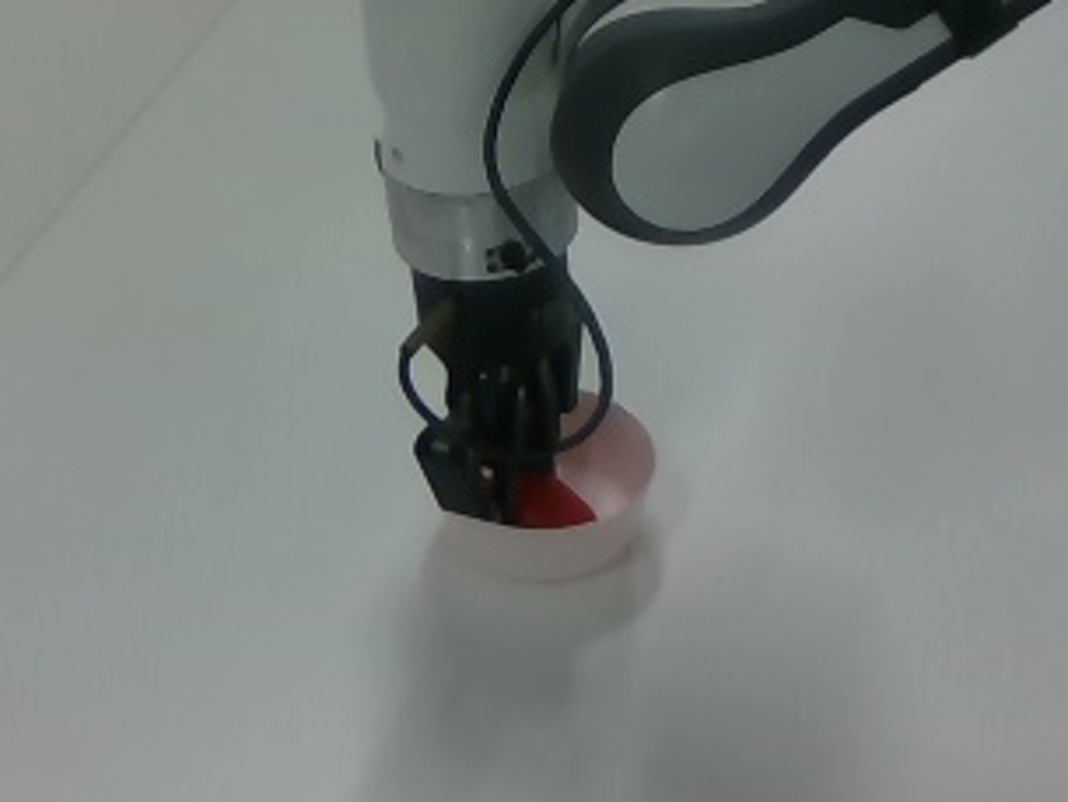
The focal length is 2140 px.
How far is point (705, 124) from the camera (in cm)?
80.8
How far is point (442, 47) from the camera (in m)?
0.89
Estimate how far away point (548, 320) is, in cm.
98.9
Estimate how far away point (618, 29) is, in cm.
83.5
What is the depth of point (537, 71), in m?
0.91
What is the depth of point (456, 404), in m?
1.01
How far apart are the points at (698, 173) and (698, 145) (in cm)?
1.2
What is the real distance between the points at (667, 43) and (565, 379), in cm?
30.3
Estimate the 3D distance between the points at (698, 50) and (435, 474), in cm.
28.2
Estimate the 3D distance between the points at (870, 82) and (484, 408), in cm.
26.7
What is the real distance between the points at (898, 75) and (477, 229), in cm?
20.3
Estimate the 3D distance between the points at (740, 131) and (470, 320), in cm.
20.3
